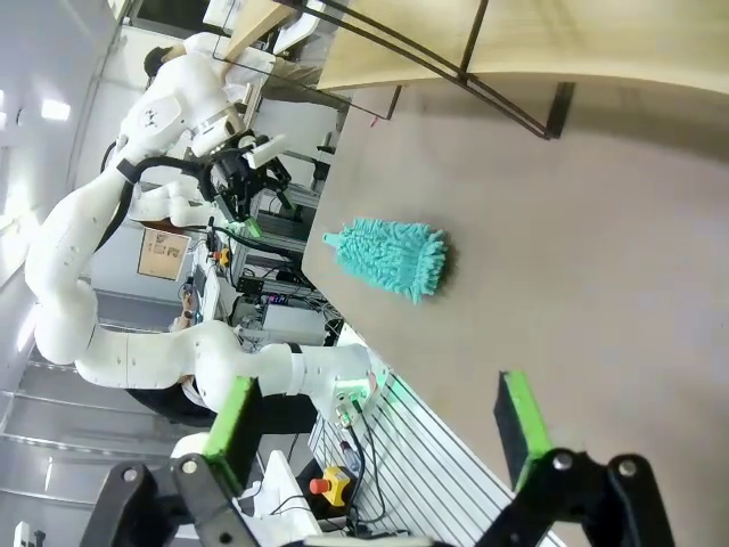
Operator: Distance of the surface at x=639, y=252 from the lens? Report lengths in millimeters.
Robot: Around 339 mm.
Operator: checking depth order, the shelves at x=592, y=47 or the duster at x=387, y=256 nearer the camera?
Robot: The shelves.
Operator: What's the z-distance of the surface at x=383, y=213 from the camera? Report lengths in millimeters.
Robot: Around 742 mm.
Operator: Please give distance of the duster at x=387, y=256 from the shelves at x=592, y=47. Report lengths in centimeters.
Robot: Around 43.3 cm.
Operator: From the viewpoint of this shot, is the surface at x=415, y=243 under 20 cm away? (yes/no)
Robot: No.
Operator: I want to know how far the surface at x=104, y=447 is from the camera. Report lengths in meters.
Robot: Around 2.953 m.
